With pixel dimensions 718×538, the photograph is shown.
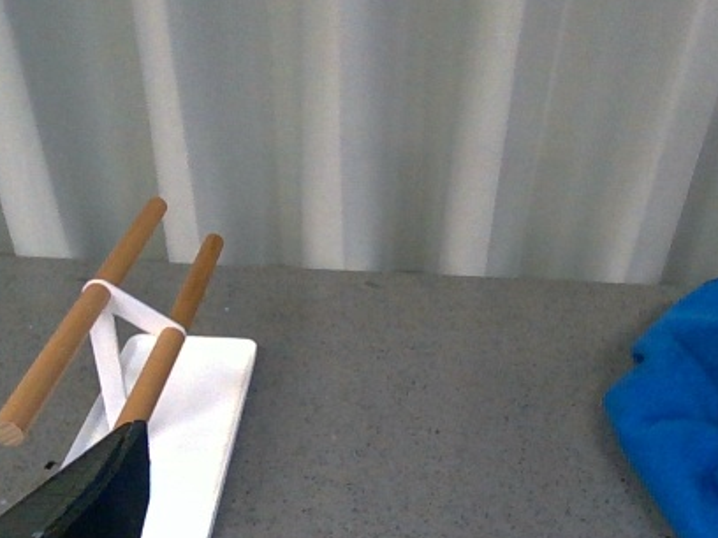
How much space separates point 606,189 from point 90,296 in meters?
0.476

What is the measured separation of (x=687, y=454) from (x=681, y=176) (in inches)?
11.92

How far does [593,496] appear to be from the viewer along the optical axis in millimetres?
449

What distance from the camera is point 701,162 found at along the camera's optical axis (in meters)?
0.640

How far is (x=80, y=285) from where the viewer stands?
661mm

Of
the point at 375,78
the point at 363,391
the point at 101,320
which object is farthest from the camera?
the point at 375,78

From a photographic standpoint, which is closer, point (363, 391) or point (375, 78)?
point (363, 391)

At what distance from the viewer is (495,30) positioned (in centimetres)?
57.9

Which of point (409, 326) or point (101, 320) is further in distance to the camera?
point (409, 326)

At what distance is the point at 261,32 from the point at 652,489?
46.7cm

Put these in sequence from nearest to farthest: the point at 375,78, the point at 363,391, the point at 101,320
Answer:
the point at 101,320 → the point at 363,391 → the point at 375,78

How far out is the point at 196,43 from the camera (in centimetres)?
59.7

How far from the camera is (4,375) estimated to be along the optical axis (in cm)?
53.8

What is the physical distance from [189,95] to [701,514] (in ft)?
1.639

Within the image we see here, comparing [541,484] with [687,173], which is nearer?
[541,484]

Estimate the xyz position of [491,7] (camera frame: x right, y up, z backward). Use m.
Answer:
(0.107, 0.210, -0.574)

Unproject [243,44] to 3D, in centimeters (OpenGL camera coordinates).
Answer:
(-9.9, 19.2, -61.4)

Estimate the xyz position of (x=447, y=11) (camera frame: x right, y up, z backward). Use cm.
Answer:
(7.4, 21.2, -58.9)

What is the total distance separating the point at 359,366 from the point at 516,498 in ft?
0.560

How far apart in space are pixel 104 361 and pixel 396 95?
1.119 feet

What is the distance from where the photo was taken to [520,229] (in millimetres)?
674

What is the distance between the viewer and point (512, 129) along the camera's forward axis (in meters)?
0.615

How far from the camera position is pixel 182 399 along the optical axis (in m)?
0.513
